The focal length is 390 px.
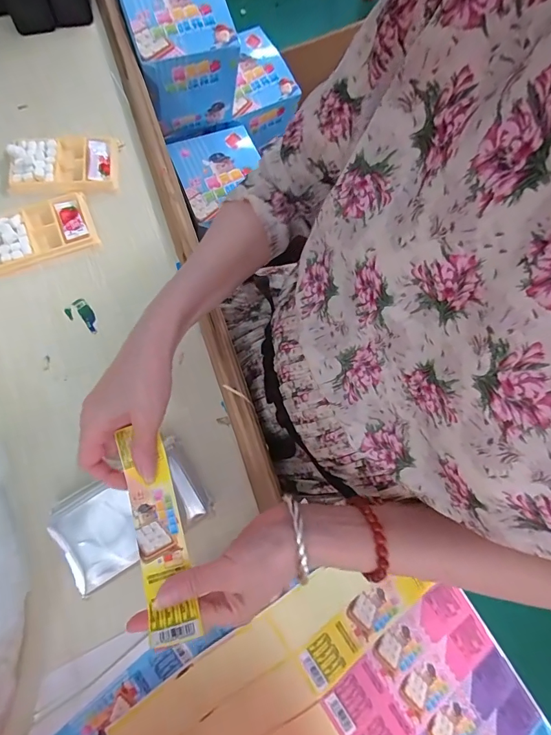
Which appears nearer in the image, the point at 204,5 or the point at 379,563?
the point at 379,563

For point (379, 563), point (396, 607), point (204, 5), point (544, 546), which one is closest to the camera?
point (544, 546)

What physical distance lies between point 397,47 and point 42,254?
0.393m

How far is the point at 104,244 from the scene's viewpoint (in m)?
0.446

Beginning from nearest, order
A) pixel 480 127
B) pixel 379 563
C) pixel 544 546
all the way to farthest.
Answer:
pixel 480 127, pixel 544 546, pixel 379 563

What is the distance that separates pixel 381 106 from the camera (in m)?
0.220

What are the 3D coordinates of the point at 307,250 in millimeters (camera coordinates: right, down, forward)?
(20, -91, 308)

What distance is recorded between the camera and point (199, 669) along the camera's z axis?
0.353 m

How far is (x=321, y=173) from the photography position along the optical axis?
12.88 inches

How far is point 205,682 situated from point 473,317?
0.383m

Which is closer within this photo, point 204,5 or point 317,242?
point 317,242

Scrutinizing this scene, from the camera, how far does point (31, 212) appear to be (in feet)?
1.420

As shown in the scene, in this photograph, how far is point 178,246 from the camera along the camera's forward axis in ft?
1.533

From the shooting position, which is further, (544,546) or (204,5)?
(204,5)

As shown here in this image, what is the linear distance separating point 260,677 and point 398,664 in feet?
0.432

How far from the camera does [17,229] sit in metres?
0.420

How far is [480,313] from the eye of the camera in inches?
7.91

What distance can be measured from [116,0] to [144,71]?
11.9 centimetres

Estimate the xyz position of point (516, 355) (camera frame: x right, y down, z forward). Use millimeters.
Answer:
(102, -5, 190)

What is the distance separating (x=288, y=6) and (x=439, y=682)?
74.57 inches

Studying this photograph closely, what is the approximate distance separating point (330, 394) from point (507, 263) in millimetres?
144

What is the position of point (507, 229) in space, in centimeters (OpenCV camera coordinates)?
(9.7, -6.0, 18.6)

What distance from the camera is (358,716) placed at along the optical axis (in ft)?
1.184
